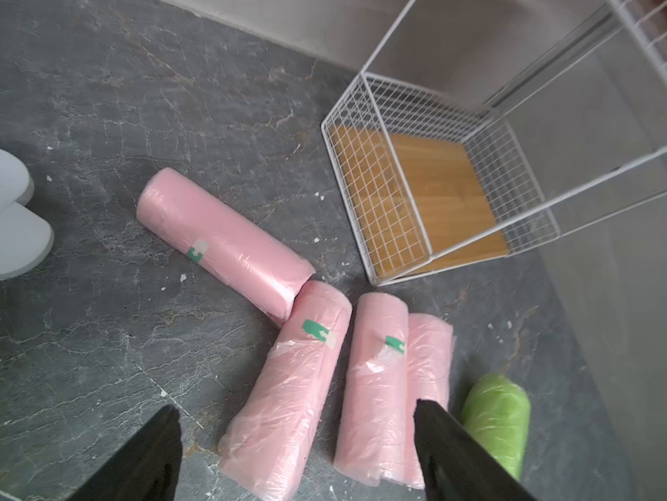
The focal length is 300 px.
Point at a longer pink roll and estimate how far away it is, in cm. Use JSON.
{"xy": [370, 445], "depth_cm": 21.7}
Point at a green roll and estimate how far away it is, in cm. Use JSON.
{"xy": [496, 413], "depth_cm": 29.3}
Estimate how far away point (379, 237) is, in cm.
32.9
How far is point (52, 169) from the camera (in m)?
0.22
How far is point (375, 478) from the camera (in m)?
0.21
